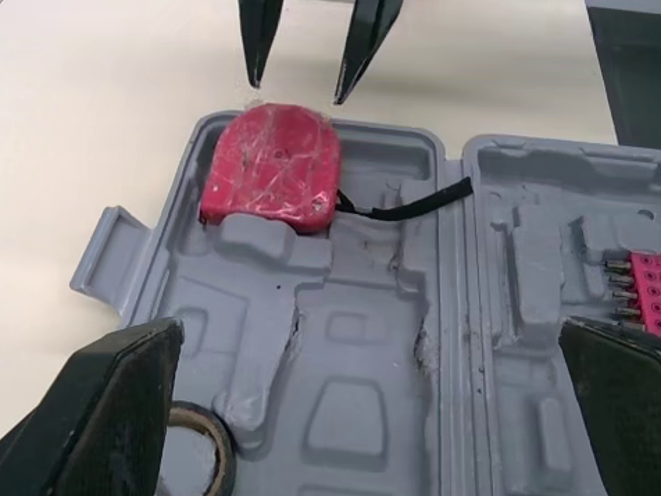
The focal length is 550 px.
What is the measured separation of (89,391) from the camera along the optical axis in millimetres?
66

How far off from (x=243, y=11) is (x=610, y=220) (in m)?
0.173

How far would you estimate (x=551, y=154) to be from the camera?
26.2 centimetres

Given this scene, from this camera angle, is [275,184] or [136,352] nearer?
[136,352]

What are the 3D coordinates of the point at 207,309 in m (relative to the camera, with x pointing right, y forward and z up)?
(-0.050, 0.219, -0.025)

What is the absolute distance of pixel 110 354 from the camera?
2.90 inches

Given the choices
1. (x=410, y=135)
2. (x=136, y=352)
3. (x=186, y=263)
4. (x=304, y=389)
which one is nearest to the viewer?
(x=136, y=352)

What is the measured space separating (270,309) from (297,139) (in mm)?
84

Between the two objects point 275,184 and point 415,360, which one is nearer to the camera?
point 415,360

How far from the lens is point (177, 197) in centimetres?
24.2

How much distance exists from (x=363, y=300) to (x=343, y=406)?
0.159ft

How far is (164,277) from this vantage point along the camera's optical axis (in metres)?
0.218

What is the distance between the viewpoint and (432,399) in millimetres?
187

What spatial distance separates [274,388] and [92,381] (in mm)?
130

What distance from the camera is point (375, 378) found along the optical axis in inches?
8.06

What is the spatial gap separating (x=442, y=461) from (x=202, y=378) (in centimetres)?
9.0

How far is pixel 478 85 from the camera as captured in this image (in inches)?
13.03

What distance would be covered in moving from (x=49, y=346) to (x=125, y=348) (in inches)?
6.50

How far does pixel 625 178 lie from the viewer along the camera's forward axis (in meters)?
0.260

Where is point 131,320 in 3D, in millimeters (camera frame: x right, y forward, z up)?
(-74, 200, -27)

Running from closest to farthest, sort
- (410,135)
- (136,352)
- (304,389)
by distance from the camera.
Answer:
(136,352)
(304,389)
(410,135)

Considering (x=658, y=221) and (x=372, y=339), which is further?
(x=658, y=221)

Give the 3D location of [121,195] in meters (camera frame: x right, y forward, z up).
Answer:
(-0.102, 0.269, 0.026)
